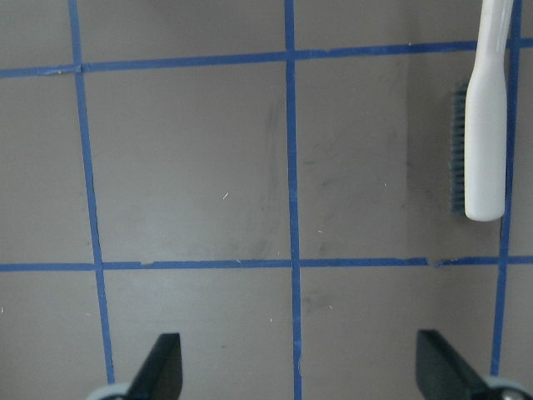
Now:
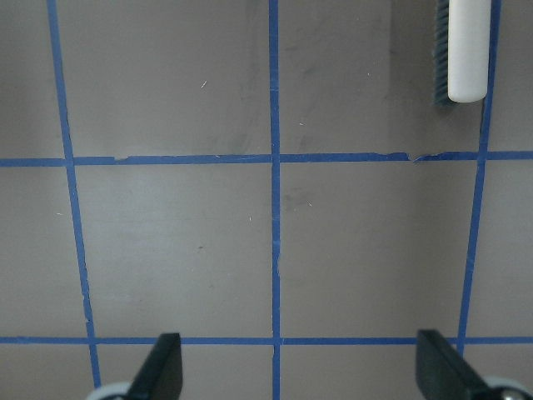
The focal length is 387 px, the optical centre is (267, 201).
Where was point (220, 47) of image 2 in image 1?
[241, 161]
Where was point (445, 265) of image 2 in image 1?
hidden
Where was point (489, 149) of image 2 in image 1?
[509, 254]
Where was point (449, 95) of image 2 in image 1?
[466, 213]
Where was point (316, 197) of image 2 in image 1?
[337, 300]
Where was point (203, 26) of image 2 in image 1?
[225, 143]
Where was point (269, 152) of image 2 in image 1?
[289, 258]
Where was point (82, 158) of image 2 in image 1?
[110, 263]
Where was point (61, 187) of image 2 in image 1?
[90, 290]
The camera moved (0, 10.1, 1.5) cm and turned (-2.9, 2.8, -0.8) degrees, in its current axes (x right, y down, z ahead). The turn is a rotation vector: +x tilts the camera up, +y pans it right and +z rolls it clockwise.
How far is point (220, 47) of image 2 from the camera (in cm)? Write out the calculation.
In image 1: (241, 161)
Lens distortion: small
With the camera's turn undone = (241, 161) rotated by (2.9, -2.8, 0.8) degrees = (222, 140)
Shift in y = 140 - 47 = 93 px
Pixels from centre = 140 - 201 = -61 px
Depth = (focal length * move down - pixels from centre * move ahead) / shift = (387 * 10.1 - (-61) * 1.5) / 93 = (3908.7 - (-91.5)) / 93 = 4000.2 / 93 = 43.0 cm
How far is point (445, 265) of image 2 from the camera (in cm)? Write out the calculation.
In image 1: hidden, so can't triangulate
Depth: about 47.8 cm
